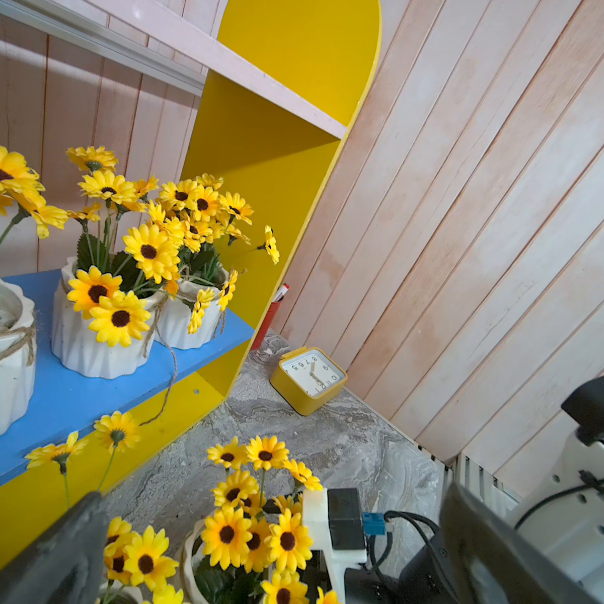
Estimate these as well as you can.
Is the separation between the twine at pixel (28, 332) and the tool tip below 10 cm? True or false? False.
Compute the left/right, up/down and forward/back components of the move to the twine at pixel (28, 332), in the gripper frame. Left 16.1 cm, down 2.5 cm and forward 13.0 cm.
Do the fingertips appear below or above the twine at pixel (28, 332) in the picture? Below.
